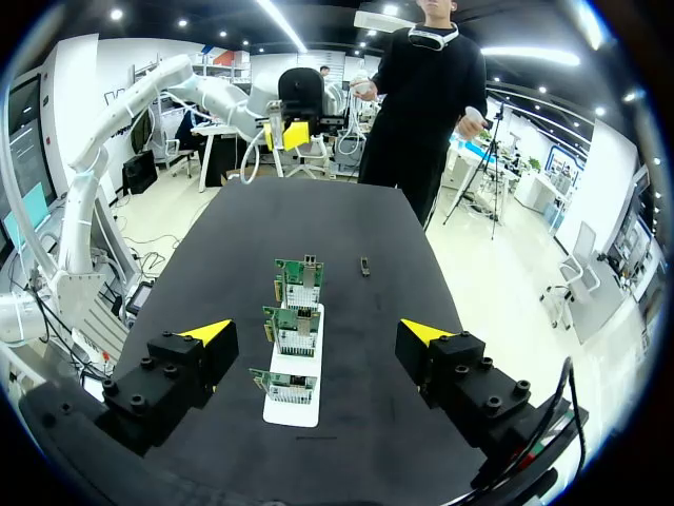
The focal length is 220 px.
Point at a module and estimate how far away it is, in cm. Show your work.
Position in the image: (298, 284)
Edge pixels: (275, 281), (322, 281)
Size in pixels = 322 - 275 = 47 px
Actual size ≈ 6.9 cm
Distance from the camera = focal length × actual size / size in pixels = 220 × 6.9 / 47 = 32.3 cm
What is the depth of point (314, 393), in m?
0.281
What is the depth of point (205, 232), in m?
0.551
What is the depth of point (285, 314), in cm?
23.4
